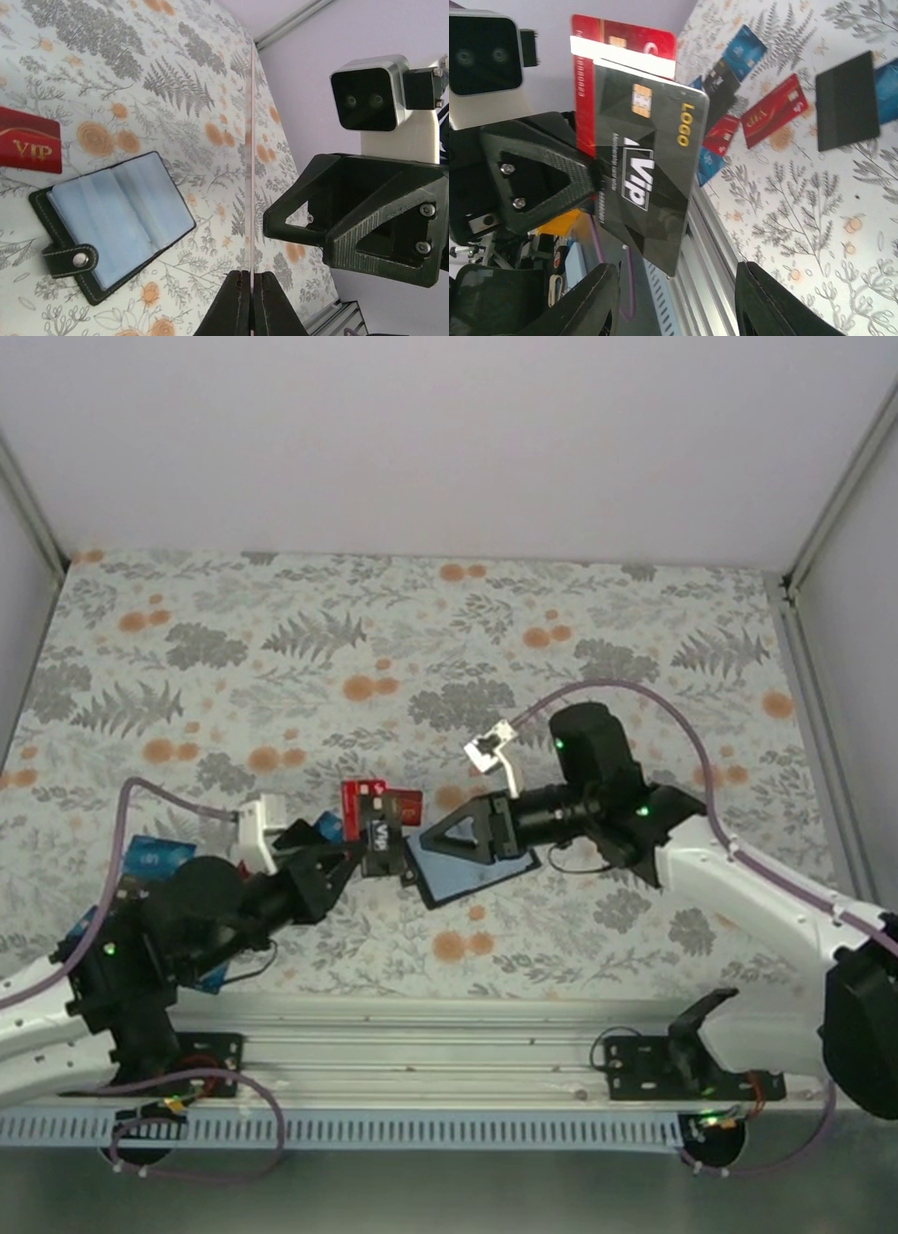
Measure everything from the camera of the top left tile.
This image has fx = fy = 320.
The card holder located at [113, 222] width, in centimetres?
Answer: about 10.2 cm
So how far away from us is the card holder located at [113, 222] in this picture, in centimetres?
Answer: about 28.8 cm
